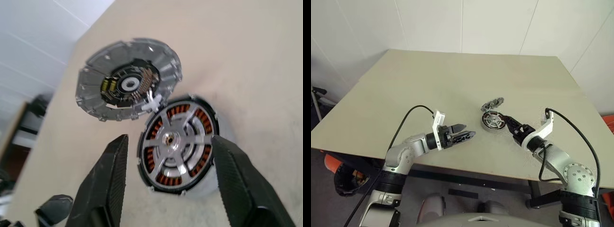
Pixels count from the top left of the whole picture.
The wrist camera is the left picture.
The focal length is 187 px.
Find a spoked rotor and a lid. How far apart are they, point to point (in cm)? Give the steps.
Spoked rotor: pixel (177, 145), depth ~ 15.8 cm
Lid: pixel (128, 85), depth ~ 16.3 cm
Difference across the image ~ 6.6 cm
Depth difference = 16.3 - 15.8 = 0.5 cm
Total distance = sqrt(difference across the image**2 + depth difference**2) = sqrt(6.6**2 + 0.5**2) = 6.6 cm
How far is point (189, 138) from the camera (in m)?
0.152
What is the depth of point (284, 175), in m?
0.116
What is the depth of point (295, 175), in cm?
11.2
